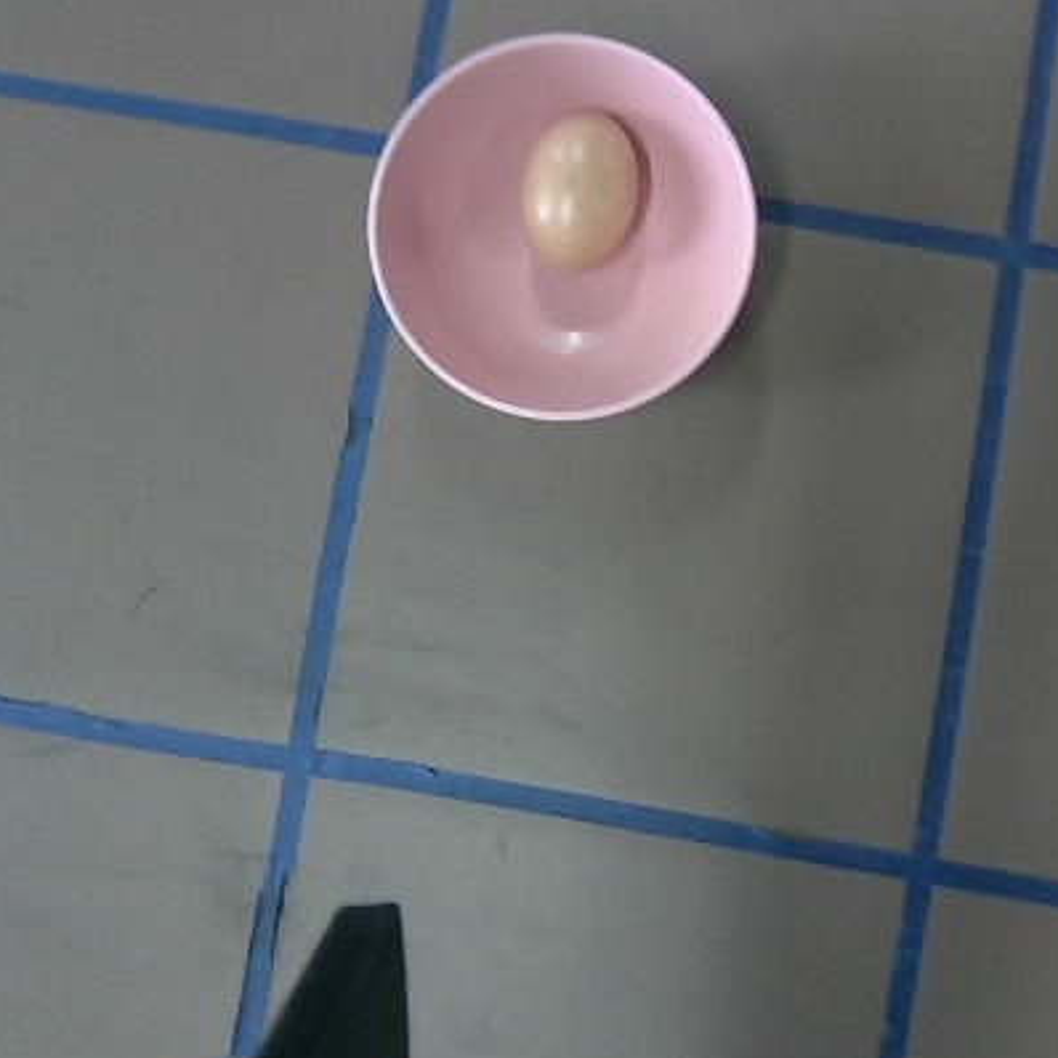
Operator: the bowl near (540,341), width
Answer in a sentence.
Robot: My estimate is 136 millimetres.
Operator: i need the depth for the egg near (580,168)
Tell me briefly.
Robot: 447 millimetres from the camera.
Operator: How wide is the egg near (580,168) where the fingers would close on it? Tell me briefly.
Robot: Maybe 43 millimetres.
Operator: Along the viewing direction, how far away is the bowl near (540,341)? Tell me briefly.
Robot: Estimated at 473 millimetres.
